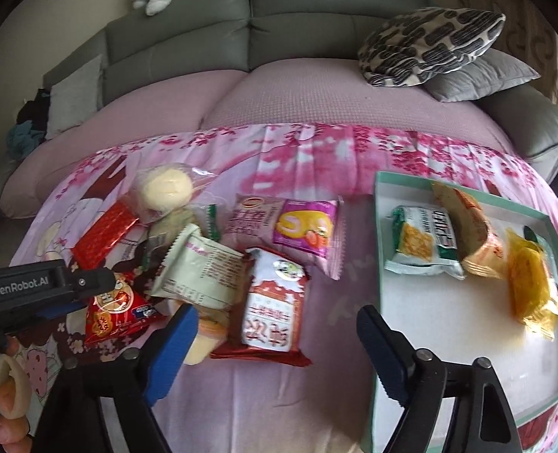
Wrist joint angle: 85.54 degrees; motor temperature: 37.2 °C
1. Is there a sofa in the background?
Yes, there is.
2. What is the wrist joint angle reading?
85.54 degrees
3. How far does the camera sit from the green-and-white packet at [419, 244]?
Its depth is about 15.4 cm.
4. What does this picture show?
A black gripper reaches toward a pile of wrapped snacks on a cloth-covered table, with more packets in a tray on the right and a sofa behind.
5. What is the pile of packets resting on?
A pink patterned tablecloth
